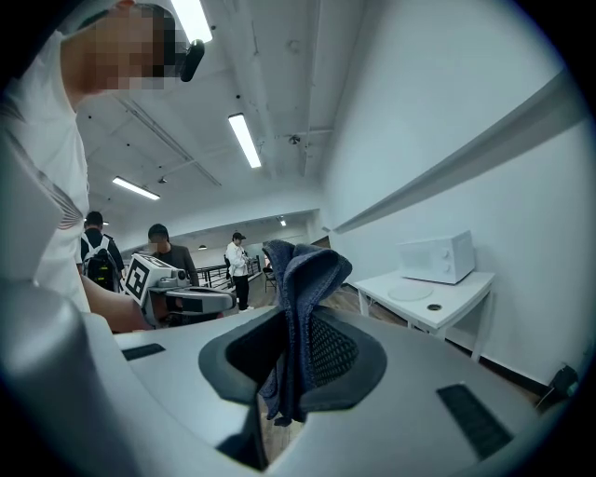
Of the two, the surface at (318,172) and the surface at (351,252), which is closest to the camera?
surface at (351,252)
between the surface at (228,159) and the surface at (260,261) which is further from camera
surface at (260,261)
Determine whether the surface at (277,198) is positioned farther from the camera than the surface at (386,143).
Yes
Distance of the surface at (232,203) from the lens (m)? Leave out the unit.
3.64
